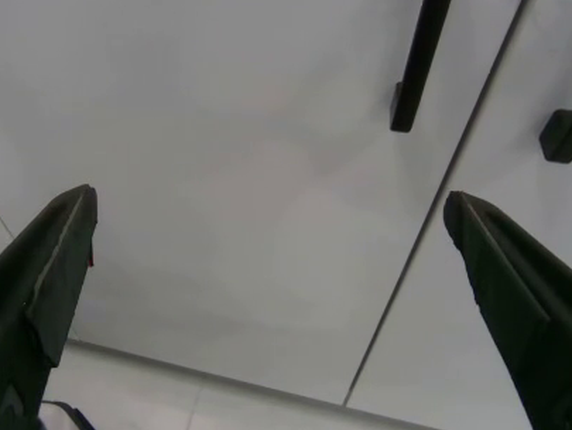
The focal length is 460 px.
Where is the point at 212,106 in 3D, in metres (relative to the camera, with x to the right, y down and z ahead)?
(-0.047, -0.068, 0.288)

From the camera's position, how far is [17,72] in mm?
295

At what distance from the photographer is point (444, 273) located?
1.183ft

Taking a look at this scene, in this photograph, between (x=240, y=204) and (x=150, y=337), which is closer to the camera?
(x=240, y=204)

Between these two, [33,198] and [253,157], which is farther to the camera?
[33,198]

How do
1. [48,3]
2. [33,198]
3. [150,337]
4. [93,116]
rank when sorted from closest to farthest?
1. [48,3]
2. [93,116]
3. [33,198]
4. [150,337]

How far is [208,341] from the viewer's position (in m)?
0.524

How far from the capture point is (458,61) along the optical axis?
0.794ft

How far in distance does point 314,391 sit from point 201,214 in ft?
0.989

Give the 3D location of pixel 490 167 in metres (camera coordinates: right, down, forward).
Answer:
(0.119, -0.028, 0.284)

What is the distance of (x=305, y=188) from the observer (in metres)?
0.325

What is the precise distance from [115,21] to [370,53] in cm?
14.5

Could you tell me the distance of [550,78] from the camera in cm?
24.1

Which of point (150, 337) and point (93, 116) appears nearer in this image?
point (93, 116)

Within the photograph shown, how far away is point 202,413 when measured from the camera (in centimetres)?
61.2

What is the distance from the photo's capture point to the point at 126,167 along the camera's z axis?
1.124 ft

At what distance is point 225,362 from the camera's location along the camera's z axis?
55.5 cm

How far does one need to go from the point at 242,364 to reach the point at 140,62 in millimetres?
385

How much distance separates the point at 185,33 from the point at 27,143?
7.02 inches

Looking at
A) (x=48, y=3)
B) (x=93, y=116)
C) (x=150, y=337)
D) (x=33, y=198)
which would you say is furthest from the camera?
(x=150, y=337)

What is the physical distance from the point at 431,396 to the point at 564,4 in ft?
1.345

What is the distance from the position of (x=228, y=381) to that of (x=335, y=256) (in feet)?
1.156

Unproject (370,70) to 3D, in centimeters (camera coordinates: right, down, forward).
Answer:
(4.4, -7.8, 25.4)
